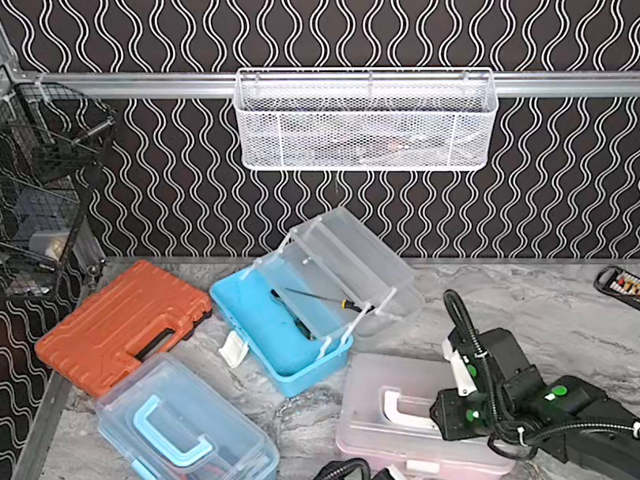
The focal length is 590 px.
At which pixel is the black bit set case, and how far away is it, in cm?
(629, 288), 116.4 cm
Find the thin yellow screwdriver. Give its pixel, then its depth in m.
(345, 304), 1.042 m
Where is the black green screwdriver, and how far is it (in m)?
(279, 297), 1.060 m
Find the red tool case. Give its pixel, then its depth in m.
(155, 309), 1.078 m
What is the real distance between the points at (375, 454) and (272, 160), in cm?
47.6
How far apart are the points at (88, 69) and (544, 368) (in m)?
0.925
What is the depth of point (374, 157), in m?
0.916
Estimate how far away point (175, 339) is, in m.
1.058
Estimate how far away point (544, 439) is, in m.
0.601
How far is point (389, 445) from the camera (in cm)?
88.1
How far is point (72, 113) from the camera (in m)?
1.014
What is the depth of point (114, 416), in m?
0.878
